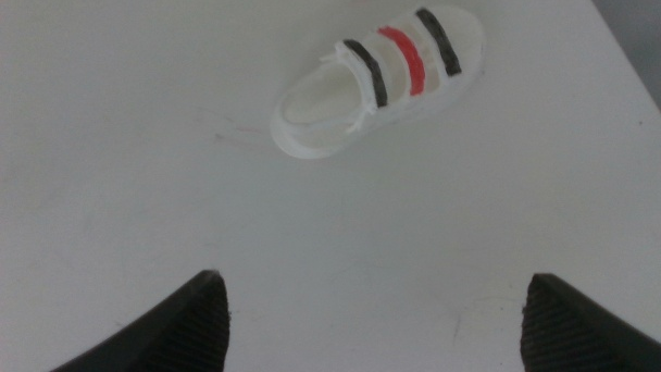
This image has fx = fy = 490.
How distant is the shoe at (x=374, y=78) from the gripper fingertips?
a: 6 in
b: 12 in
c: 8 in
a
